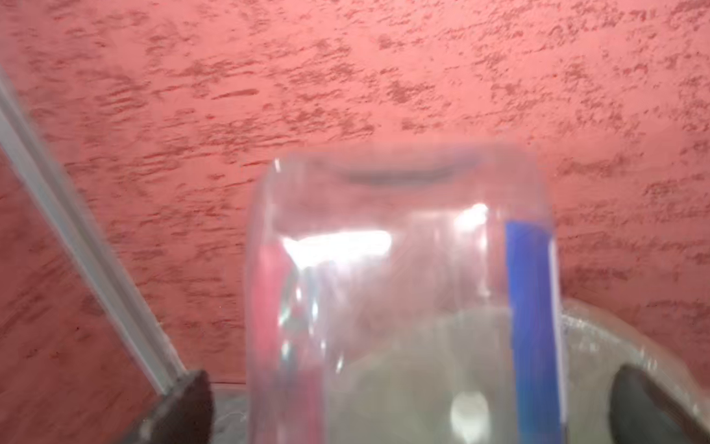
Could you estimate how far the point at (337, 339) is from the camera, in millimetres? about 89 millimetres
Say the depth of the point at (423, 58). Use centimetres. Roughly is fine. about 42 centimetres
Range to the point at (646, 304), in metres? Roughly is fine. about 0.50 metres
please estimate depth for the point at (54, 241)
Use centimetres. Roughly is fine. about 73 centimetres
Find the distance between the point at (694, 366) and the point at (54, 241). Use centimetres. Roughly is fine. about 90 centimetres
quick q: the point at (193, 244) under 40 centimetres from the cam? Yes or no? no
